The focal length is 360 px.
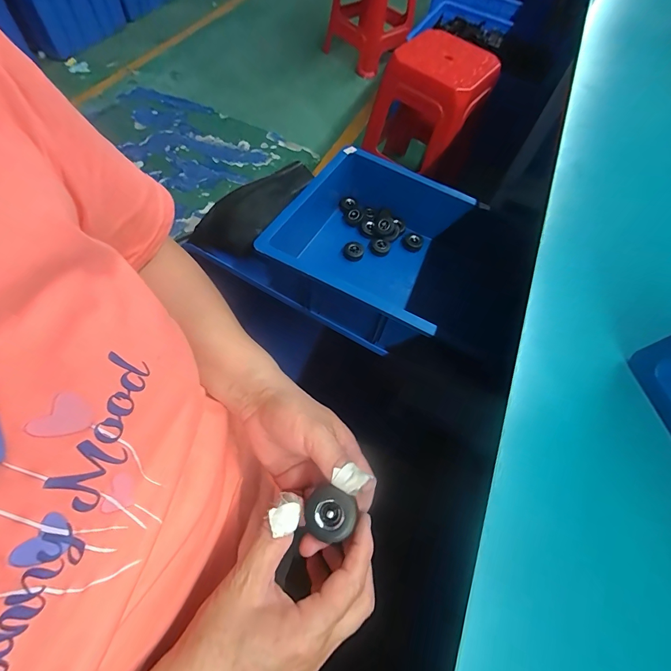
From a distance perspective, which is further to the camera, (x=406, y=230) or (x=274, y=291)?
(x=406, y=230)

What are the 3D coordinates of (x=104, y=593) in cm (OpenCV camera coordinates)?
(-11.5, 12.8, 17.7)

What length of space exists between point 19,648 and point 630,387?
1.499 ft

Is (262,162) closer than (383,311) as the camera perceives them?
No

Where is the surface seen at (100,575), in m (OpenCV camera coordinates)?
(-0.115, 0.117, 0.174)

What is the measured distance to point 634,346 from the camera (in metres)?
0.337

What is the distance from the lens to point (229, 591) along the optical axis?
0.715 ft

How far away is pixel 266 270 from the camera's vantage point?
62.5 centimetres

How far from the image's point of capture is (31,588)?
0.483 feet

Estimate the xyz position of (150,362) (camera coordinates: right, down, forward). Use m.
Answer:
(-0.105, 0.015, 0.202)

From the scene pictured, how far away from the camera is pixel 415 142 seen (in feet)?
5.679

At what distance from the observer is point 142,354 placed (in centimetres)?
19.9

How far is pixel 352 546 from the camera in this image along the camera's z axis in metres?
0.245

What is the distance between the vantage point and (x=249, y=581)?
0.723 feet

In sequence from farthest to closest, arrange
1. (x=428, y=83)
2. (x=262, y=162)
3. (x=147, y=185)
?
(x=262, y=162) > (x=428, y=83) > (x=147, y=185)

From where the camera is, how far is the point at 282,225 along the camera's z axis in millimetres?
572

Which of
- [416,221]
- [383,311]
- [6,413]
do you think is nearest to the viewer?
[6,413]

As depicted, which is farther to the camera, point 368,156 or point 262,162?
point 262,162

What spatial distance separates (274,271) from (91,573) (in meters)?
0.504

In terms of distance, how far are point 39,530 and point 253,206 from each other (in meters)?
0.577

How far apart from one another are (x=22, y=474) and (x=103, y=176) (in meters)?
0.198

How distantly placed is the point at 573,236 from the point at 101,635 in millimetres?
557

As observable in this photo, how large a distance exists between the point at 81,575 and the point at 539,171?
1.785 metres
